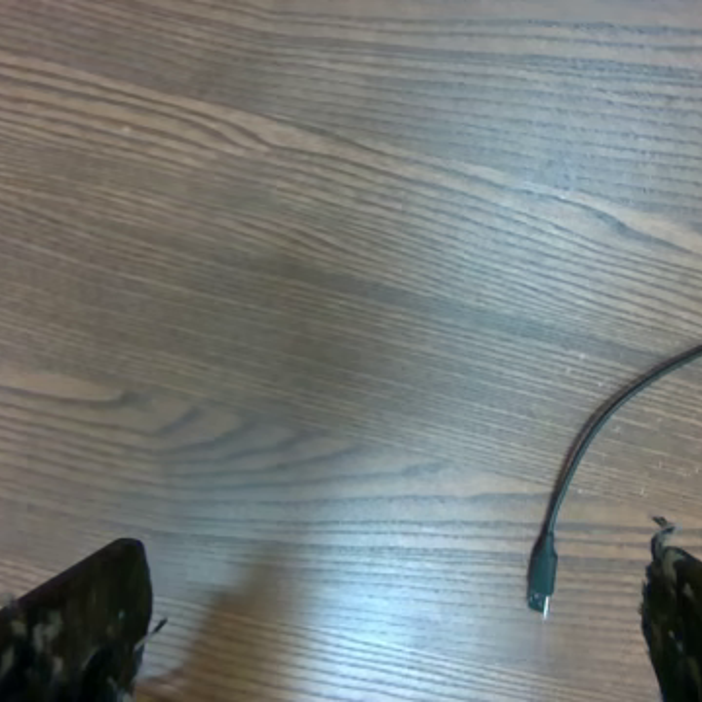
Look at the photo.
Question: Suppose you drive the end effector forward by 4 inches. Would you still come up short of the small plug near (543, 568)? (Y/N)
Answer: Y

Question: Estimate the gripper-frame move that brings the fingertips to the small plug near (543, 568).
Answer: 8.4 centimeters to the right, 21.0 centimeters down and 21.2 centimeters forward

